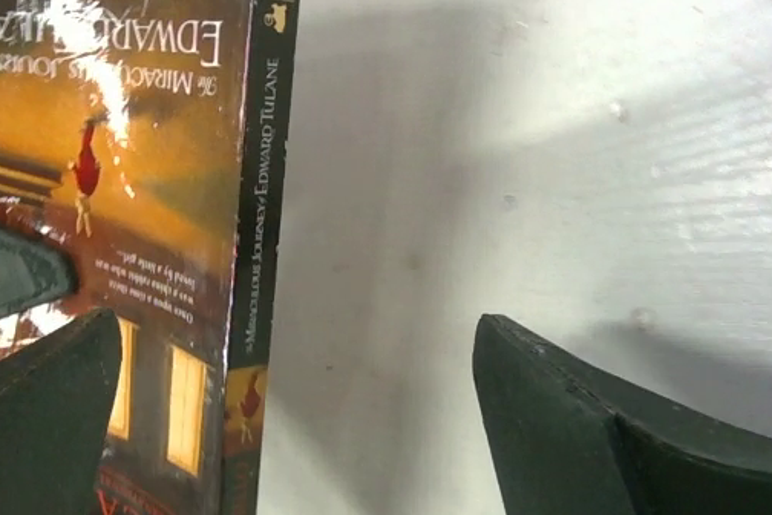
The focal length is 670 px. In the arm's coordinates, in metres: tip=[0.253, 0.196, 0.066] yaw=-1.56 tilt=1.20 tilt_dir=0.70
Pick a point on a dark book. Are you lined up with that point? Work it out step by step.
Dark book: pixel (109, 62)
Where the gripper would land if lowered straight down: (497, 302)
Gap right in the picture ≈ -0.064 m
Gap up in the picture ≈ 0.067 m
Picture right, in the arm's axes = (cos(yaw), sin(yaw)) = (cos(-1.56), sin(-1.56)) = (0.011, -1.000)
Picture up, in the arm's axes = (-sin(yaw), cos(yaw)) = (1.000, 0.011)
Move = gap right × picture right + gap up × picture up = -0.064 × (0.011, -1.000) + 0.067 × (1.000, 0.011) = (0.066, 0.065) m
Target = tip + move = (0.253, 0.196) + (0.066, 0.065) = (0.319, 0.261) m
Length of the move = √(0.066² + 0.065²) = 0.093 m
Lined up (within 0.02 m)? 0.093 ≥ 0.02, so no
